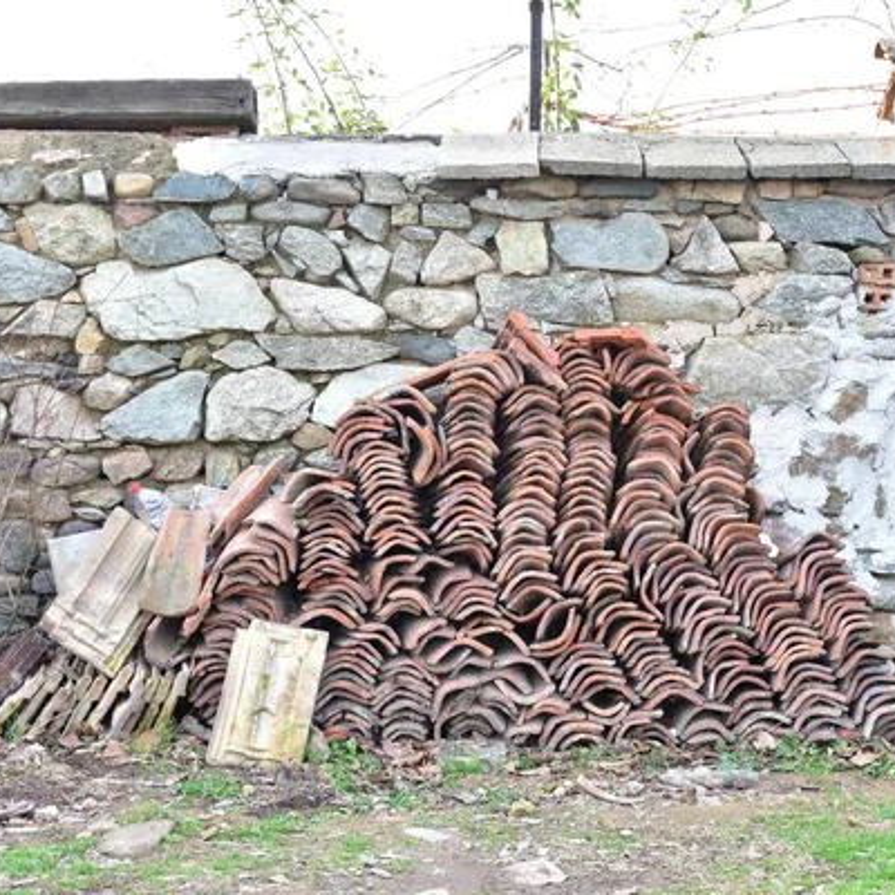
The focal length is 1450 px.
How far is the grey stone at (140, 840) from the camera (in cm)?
404.7
